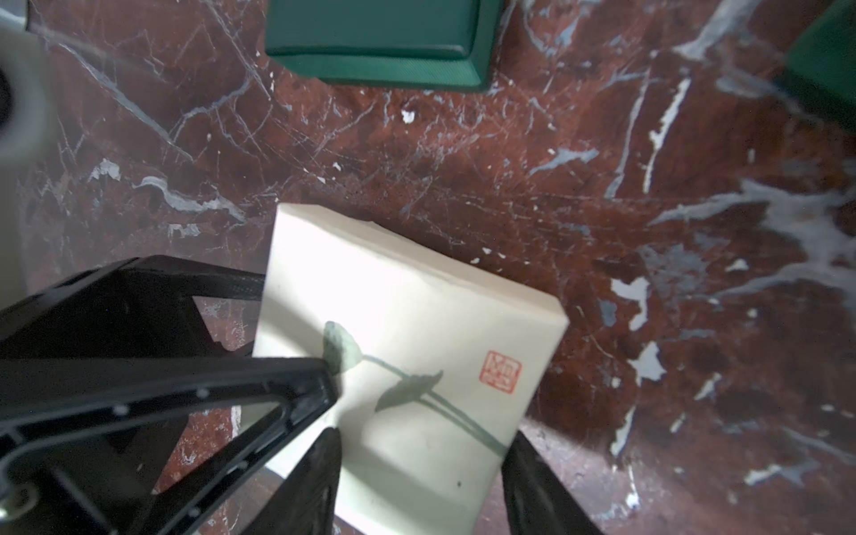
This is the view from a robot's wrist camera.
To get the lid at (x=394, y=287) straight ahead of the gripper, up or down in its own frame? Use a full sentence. For pointing at the lid at (x=394, y=287), the required vertical shift in the gripper frame is up.
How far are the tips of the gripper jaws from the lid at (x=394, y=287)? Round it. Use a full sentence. The gap from the gripper tips to the lid at (x=394, y=287) is around 5 cm.
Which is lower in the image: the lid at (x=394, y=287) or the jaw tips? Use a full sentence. In the image, the jaw tips appear lower than the lid at (x=394, y=287).
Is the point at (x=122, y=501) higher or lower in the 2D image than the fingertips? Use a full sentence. The point at (x=122, y=501) is lower in the 2D image.
